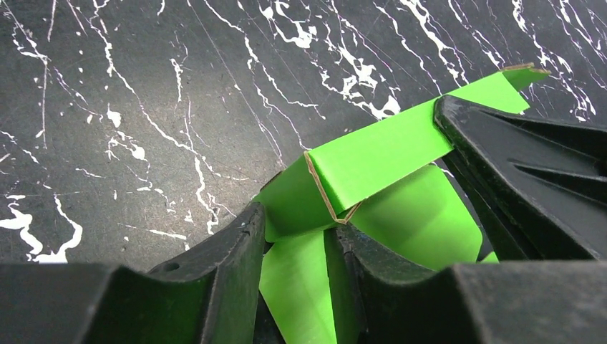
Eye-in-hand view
Query: What's the z-distance of the spot at (194, 298) from the camera (centimeters)?
Result: Approximately 5.2 cm.
Query: Give the 3D distance separating the spot at (117, 120) and the spot at (279, 204). I need it in centimeters.
Result: Approximately 9.6 cm.
Query: how far is the spot at (194, 298) from the spot at (15, 254) in real life
I need it in centimeters.
Result: Approximately 12.7 cm.
Query: How far does the camera sit from the spot at (223, 160) (centimeters)?
Result: Approximately 17.3 cm.
